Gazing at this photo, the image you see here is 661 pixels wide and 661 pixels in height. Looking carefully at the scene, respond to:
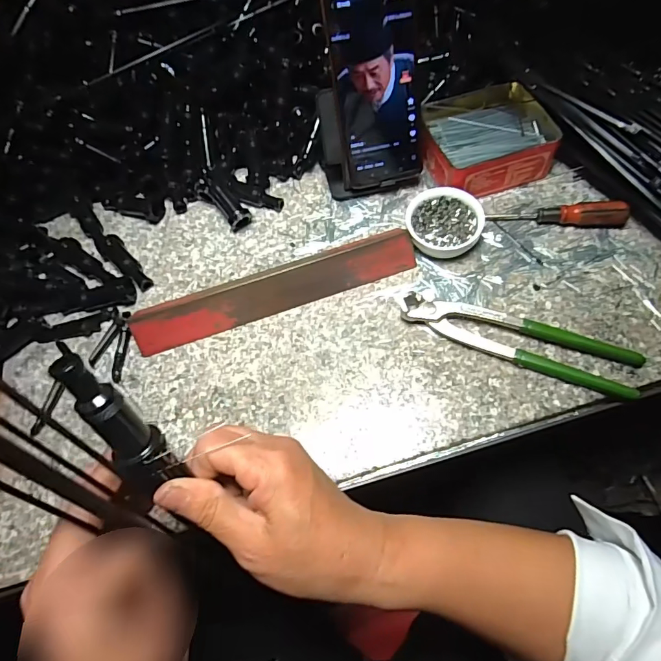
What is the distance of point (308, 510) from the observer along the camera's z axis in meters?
0.231

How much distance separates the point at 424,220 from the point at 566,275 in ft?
0.468

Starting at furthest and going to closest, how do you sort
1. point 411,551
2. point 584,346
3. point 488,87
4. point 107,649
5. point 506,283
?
point 488,87 → point 506,283 → point 584,346 → point 411,551 → point 107,649

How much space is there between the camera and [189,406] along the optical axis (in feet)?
1.263

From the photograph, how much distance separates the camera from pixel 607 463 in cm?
77.4

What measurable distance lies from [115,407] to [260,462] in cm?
7.3

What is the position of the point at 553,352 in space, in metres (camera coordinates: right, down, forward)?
(0.190, 0.018, 0.367)

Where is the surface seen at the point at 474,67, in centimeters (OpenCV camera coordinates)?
(15.8, -28.8, 47.0)

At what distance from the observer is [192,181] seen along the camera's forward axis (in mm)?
487

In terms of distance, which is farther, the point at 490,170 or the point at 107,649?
the point at 490,170

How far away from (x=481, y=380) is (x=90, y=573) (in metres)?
0.285

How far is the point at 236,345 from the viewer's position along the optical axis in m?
0.405

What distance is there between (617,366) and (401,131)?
0.286 metres

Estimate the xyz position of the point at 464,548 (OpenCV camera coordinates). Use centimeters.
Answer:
(7.5, 12.2, 24.9)

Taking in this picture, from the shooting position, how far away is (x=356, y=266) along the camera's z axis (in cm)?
41.0

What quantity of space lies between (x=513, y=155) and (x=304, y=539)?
0.388m

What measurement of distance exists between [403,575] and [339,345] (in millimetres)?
196

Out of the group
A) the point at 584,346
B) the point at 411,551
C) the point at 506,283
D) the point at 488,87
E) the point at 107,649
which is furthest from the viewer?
the point at 488,87

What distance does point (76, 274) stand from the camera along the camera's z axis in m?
0.458

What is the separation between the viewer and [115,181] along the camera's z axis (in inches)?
19.62

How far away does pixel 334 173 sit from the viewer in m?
0.468

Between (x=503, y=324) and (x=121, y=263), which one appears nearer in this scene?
(x=503, y=324)
